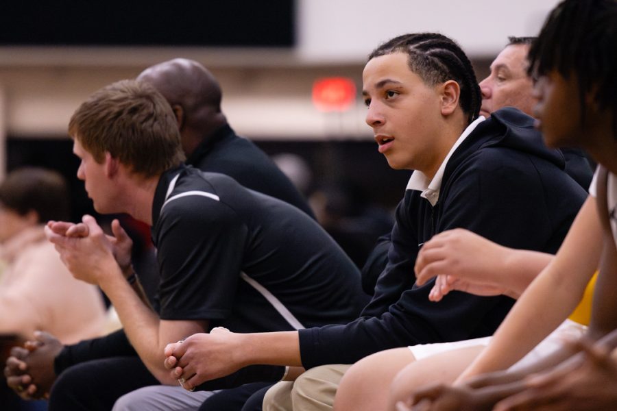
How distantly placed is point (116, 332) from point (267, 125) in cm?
1599

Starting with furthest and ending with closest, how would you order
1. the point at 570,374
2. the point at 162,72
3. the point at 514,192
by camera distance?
the point at 162,72 > the point at 514,192 > the point at 570,374

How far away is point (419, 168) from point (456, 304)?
647 millimetres

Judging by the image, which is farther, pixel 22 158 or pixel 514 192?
pixel 22 158

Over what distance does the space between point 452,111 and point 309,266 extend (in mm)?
1063

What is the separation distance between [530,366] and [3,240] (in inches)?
287

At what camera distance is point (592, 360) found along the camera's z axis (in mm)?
2496

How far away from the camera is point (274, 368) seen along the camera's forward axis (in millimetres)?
4820

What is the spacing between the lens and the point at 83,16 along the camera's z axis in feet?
63.9

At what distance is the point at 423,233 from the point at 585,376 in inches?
79.6

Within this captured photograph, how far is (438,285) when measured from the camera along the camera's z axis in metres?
3.64

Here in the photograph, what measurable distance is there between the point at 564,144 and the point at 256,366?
1.83m

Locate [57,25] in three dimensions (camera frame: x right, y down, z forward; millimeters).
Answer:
(-2567, -1851, 19484)

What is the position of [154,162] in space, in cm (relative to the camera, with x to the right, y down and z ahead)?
(-46, -13, 574)

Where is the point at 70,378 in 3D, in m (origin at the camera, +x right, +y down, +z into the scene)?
(-0.76, 0.55, 6.07)

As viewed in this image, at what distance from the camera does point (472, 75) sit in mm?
4754

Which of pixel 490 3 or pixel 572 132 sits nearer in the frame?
pixel 572 132

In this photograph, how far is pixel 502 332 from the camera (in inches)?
128

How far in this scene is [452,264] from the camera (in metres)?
3.24

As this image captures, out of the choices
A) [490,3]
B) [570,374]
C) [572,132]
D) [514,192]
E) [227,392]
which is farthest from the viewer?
[490,3]

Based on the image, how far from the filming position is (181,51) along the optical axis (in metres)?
19.8

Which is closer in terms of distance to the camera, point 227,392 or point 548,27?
point 548,27

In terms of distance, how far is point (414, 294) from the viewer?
13.6ft
